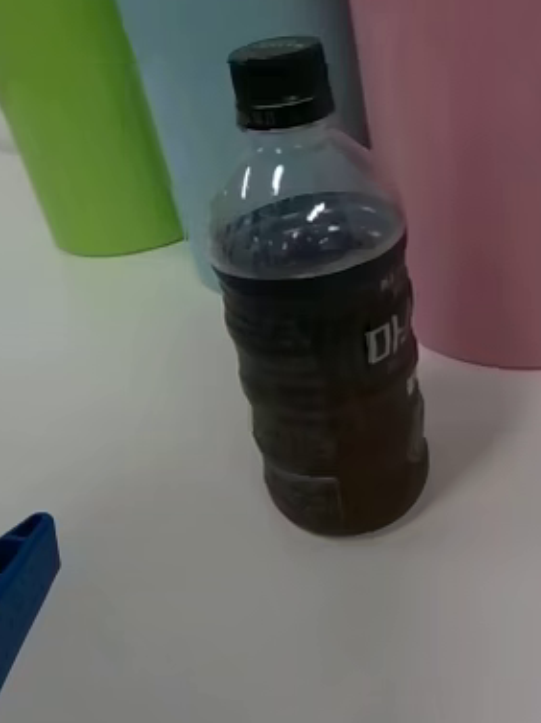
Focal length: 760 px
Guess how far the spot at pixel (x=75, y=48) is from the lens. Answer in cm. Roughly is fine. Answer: 48 cm
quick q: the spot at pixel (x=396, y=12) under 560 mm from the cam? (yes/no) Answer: yes
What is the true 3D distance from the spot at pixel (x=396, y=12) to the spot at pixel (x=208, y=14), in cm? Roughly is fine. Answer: 11 cm
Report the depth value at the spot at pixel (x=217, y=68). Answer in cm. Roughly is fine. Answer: 38 cm
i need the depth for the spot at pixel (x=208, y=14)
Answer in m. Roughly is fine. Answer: 0.37 m
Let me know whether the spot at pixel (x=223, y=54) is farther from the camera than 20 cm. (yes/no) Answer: yes
